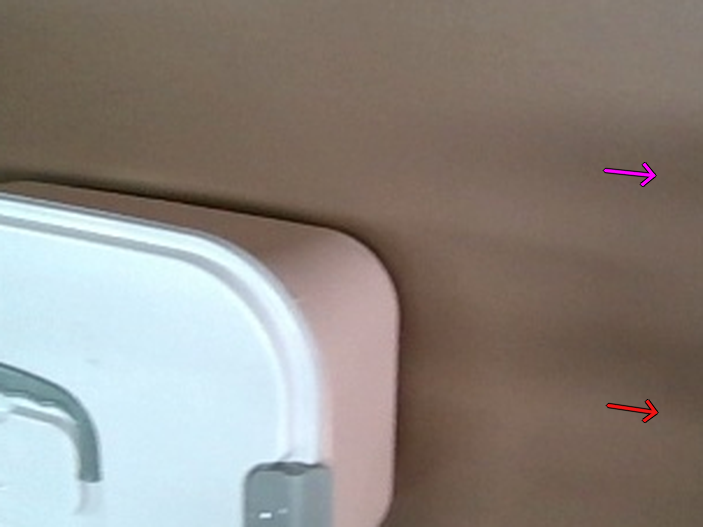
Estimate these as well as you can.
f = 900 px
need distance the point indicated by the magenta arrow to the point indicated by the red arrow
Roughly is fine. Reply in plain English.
The direct distance between the point indicated by the magenta arrow and the point indicated by the red arrow works out to 125 mm.
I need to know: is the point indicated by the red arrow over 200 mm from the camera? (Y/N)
Y
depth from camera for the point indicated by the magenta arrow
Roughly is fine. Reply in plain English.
In this image, the depth of the point indicated by the magenta arrow is roughly 425 mm.
